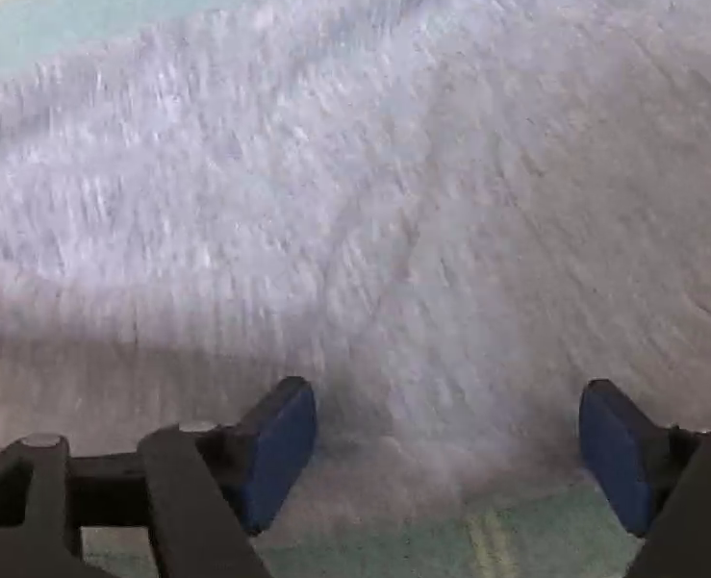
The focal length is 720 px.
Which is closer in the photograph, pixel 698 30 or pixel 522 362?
pixel 522 362

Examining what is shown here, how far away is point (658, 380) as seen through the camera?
164mm

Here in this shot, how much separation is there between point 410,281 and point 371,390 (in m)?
0.04

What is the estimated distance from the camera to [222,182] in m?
0.20

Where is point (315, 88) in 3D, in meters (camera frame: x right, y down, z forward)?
(-0.014, -0.064, 0.224)

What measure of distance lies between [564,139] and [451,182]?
4.0cm

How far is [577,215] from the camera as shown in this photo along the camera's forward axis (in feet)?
0.63

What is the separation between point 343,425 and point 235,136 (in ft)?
0.33

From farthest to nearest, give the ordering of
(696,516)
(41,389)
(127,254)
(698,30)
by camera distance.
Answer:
(698,30), (127,254), (41,389), (696,516)

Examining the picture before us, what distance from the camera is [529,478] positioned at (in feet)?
0.52

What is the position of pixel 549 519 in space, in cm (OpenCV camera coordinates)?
(4.3, 5.4, 15.4)

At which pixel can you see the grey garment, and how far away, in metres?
[457, 154], 0.206 metres

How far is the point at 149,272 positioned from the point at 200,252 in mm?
15

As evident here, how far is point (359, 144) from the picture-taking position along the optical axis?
0.691 ft

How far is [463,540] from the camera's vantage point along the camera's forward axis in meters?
0.15

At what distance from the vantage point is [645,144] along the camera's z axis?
8.05 inches

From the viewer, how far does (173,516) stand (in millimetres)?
81

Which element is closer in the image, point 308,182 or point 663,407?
point 663,407
